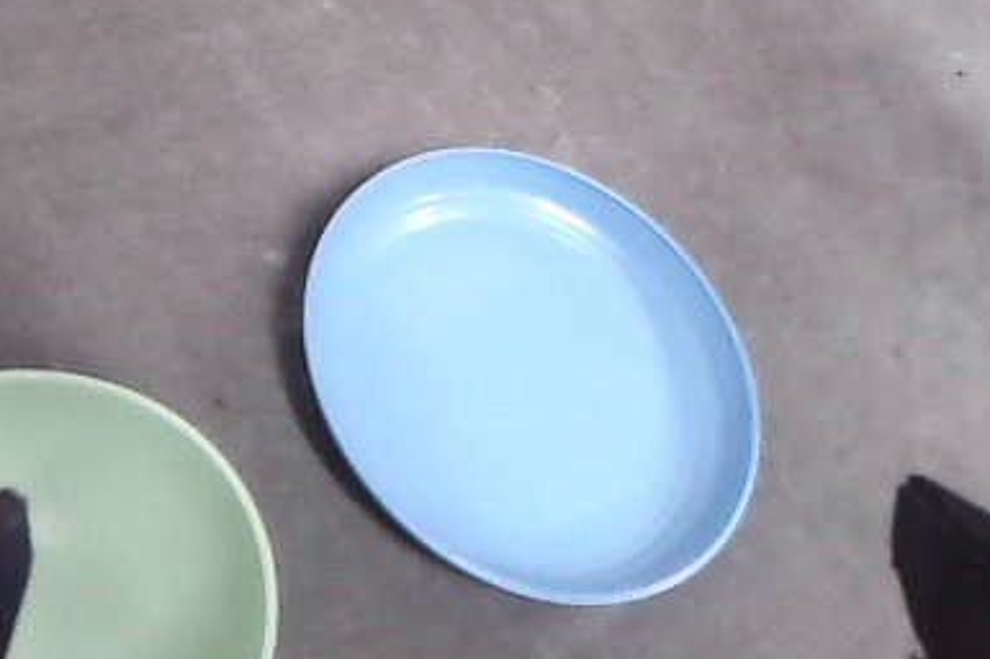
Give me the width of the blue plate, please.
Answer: 199 mm
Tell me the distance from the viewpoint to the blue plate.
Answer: 486 mm
